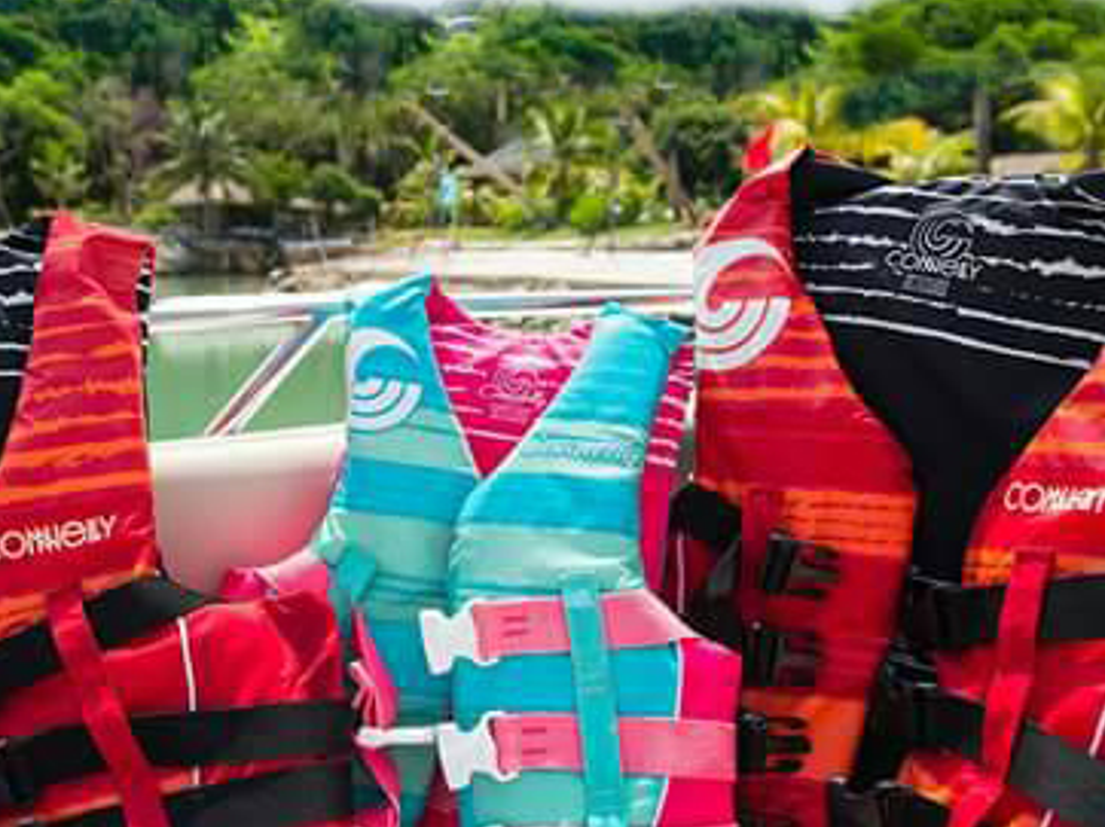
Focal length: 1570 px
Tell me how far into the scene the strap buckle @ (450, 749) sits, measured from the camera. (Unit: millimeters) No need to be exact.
approximately 1014 mm
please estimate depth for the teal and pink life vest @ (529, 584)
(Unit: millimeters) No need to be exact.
approximately 1028 mm
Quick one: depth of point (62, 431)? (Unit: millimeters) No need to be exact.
approximately 996 mm
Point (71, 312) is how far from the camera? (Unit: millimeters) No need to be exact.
approximately 1029 mm
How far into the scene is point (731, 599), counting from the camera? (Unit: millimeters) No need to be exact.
approximately 1058 mm
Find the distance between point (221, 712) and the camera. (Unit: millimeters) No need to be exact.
approximately 961 mm
